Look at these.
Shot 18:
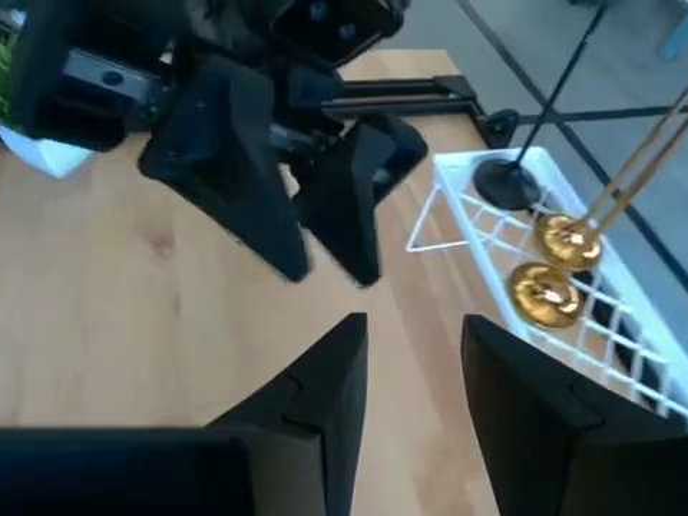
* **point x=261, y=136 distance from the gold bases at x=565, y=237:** 34cm
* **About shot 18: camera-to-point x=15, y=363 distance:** 46cm
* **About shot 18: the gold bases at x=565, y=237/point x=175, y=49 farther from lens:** The gold bases at x=565, y=237
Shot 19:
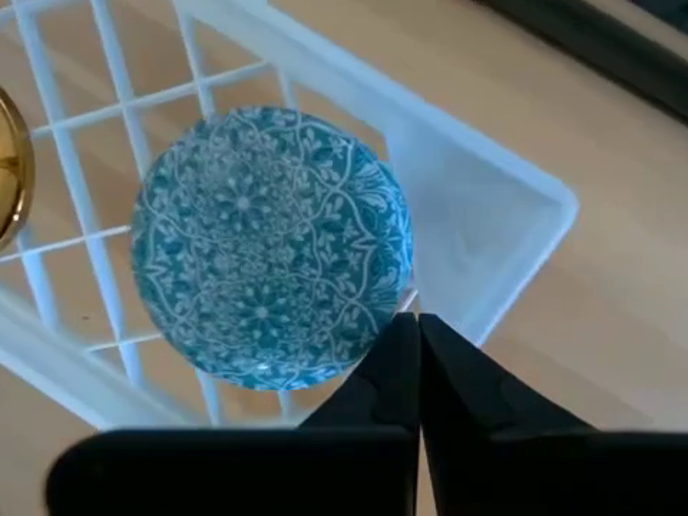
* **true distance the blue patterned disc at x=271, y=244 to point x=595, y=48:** 22cm
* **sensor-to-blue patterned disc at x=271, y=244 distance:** 10cm
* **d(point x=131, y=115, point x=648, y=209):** 32cm
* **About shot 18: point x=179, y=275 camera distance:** 54cm
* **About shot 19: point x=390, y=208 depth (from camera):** 10cm
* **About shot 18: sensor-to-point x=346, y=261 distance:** 21cm
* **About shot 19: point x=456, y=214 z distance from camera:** 13cm
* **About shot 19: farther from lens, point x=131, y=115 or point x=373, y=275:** Point x=131, y=115
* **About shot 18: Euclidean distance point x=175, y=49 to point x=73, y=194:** 49cm
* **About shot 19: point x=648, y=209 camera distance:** 25cm
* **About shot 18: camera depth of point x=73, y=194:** 59cm
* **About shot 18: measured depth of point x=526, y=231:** 45cm
